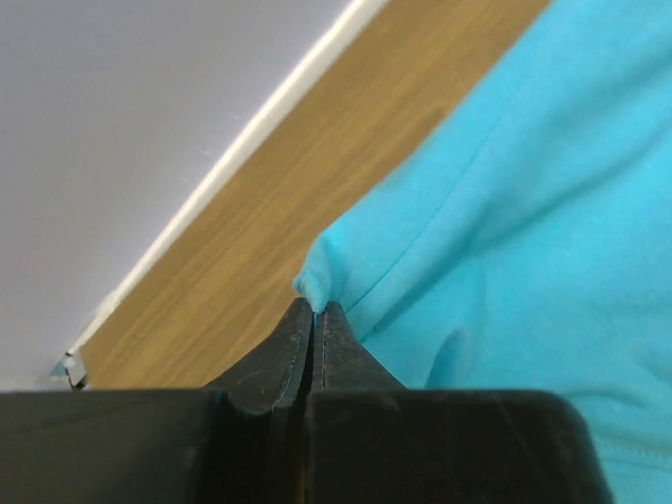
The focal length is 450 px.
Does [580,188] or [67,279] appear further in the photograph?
[67,279]

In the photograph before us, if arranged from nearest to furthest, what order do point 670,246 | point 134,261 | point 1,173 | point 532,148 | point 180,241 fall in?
point 670,246 → point 532,148 → point 1,173 → point 180,241 → point 134,261

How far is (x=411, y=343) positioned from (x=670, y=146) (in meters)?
0.114

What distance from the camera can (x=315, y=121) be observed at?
0.793ft

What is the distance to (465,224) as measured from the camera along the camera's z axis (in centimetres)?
17.1

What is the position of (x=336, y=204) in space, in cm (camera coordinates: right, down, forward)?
(0.0, -2.4, 22.2)

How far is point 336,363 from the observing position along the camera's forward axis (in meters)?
0.089

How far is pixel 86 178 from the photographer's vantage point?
9.69 inches

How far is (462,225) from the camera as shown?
0.560ft

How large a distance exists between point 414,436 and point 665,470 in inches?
6.00

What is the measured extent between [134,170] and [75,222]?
0.047 m

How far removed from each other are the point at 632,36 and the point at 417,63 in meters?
0.090

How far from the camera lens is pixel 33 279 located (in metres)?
0.271

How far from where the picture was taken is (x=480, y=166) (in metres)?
0.172

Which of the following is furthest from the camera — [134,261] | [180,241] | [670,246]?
[134,261]

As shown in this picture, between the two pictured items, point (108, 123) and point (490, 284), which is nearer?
point (490, 284)

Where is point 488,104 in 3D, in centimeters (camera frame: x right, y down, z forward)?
(6.1, -5.9, 17.8)

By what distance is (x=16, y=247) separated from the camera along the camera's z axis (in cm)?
25.1

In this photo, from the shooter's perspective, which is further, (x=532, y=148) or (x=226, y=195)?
(x=226, y=195)

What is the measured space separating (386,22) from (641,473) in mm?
226

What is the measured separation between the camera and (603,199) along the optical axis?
0.516 feet

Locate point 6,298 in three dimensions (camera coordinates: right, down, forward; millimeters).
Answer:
(-203, 29, 270)

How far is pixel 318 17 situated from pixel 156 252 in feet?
0.582
